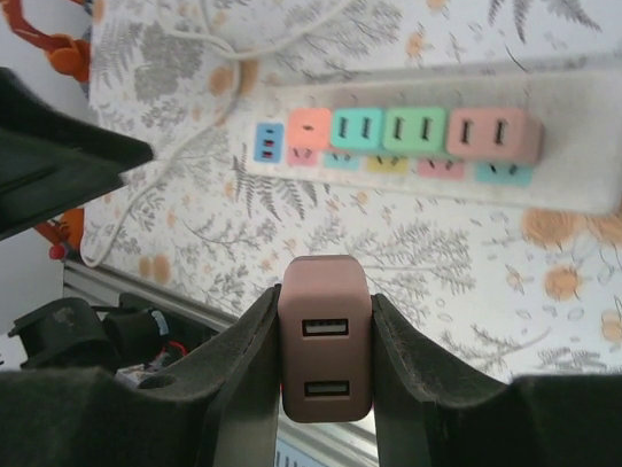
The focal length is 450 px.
Which of the dusty-pink USB plug at pixel (x=325, y=355) or the strip at pixel (x=583, y=142) is the shorter distance from the camera?
A. the dusty-pink USB plug
B. the strip
A
I need the actual distance from the dusty-pink USB plug at pixel (x=325, y=355) to the spot at (x=562, y=75), not the on-screen one.
A. 2.2 in
B. 8.7 in
C. 4.4 in
B
Would the spot at (x=591, y=141) be farther from the viewpoint than the spot at (x=541, y=4)?
A. Yes
B. No
B
Which is closer to where the photo was taken from, the spot at (x=433, y=458) or the spot at (x=562, y=75)?
A. the spot at (x=433, y=458)
B. the spot at (x=562, y=75)
A
Which one is less deep in the scene, the spot at (x=389, y=232) or the spot at (x=12, y=220)?
A. the spot at (x=12, y=220)
B. the spot at (x=389, y=232)
A
How far is the strip at pixel (x=583, y=142) from the spot at (x=541, y=267)?
A. 4.6 in
B. 1.7 in
C. 2.3 in
D. 3.3 in
D
distance camera the spot at (x=541, y=267)
A. 69.2 in
B. 11.1 in
C. 37.6 in
D. 20.4 in
B
